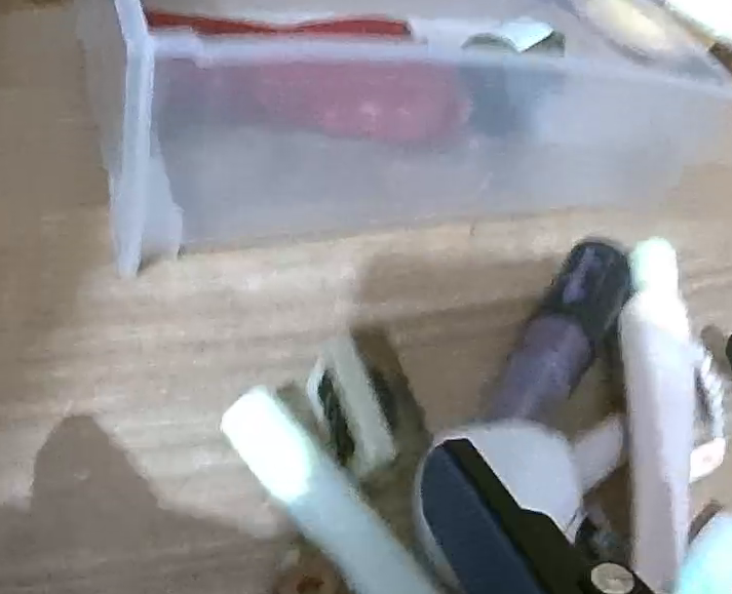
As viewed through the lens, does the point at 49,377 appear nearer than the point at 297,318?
Yes

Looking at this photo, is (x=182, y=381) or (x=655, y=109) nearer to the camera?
(x=182, y=381)

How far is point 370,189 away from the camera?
0.639 ft

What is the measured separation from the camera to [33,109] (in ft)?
0.67

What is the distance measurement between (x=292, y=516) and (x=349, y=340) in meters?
0.04

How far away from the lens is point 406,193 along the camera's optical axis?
0.20 m

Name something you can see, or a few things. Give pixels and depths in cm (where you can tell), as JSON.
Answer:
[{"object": "clear plastic bin", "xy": [395, 188]}, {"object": "pale green tube", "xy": [375, 567], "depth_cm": 13.1}, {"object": "red packet", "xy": [323, 106], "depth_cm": 15.4}, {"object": "pink tube", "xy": [657, 393], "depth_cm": 18.0}]

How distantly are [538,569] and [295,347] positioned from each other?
0.366 ft

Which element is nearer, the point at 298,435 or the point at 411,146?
the point at 298,435

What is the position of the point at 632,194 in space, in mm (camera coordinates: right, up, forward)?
(127, 45, 274)

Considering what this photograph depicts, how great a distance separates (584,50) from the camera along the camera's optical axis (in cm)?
31.8

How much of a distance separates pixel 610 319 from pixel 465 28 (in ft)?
0.74

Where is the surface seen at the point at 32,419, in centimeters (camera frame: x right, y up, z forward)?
(-8.1, -3.2, 13.9)

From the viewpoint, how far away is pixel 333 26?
24.8 cm

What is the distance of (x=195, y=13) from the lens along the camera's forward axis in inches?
10.92

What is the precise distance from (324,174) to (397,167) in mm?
25

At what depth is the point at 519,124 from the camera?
0.640 ft

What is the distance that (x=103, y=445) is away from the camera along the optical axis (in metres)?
0.14
